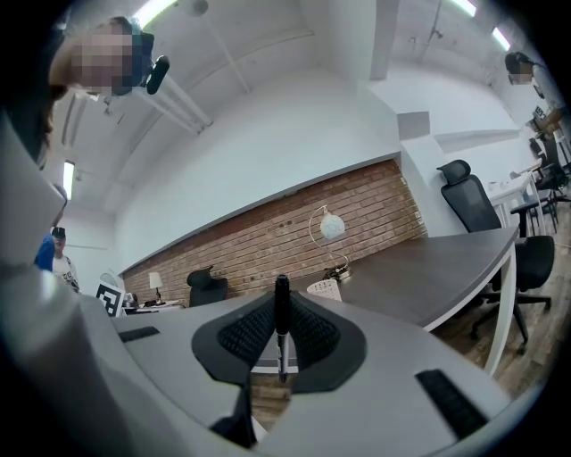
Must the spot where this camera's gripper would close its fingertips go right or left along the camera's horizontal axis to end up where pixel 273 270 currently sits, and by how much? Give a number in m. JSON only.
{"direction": "left", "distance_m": 0.089}

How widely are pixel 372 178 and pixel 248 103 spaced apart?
167.9 centimetres

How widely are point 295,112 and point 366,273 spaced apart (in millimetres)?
1480

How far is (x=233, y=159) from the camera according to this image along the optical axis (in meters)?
1.19

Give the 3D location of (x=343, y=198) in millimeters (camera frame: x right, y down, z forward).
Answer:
(468, -221, 1008)

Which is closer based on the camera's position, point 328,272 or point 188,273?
point 328,272

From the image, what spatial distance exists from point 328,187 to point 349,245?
0.49 m

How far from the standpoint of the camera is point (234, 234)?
1221 mm

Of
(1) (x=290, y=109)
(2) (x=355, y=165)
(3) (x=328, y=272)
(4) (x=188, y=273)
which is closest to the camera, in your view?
(3) (x=328, y=272)

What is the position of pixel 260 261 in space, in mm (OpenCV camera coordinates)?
(-205, 296, 1114)

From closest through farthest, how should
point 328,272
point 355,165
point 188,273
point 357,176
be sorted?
point 328,272
point 355,165
point 357,176
point 188,273

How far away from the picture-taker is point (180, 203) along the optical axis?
1317 mm

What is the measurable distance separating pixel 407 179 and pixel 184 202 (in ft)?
7.21

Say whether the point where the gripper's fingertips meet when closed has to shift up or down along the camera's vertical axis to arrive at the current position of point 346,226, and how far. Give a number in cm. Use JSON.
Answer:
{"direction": "up", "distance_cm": 5.4}

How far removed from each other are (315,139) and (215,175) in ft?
3.28

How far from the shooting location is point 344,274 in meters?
0.64

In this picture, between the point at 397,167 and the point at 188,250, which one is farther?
the point at 188,250

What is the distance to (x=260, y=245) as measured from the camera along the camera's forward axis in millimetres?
1134

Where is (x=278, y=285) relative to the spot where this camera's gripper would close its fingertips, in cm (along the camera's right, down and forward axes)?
(0.2, -0.6, -0.5)

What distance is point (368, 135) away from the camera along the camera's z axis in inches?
34.70

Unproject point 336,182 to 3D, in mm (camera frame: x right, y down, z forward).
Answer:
(427, -362, 1040)

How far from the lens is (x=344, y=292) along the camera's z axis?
462 millimetres

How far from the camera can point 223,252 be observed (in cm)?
122.7

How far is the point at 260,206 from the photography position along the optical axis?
3.903 feet

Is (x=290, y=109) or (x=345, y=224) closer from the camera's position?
(x=345, y=224)

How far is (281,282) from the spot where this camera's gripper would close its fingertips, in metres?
0.01

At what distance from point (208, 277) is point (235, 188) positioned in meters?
0.79
